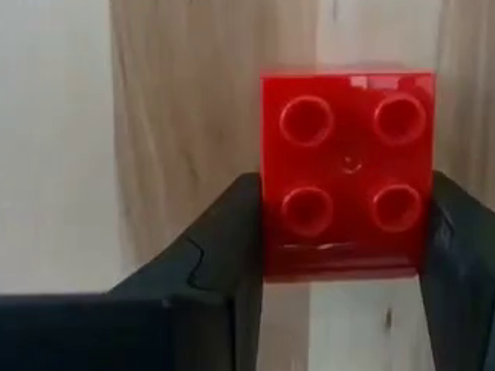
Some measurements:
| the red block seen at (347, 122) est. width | 3.1 centimeters |
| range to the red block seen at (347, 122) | 8.9 centimeters |
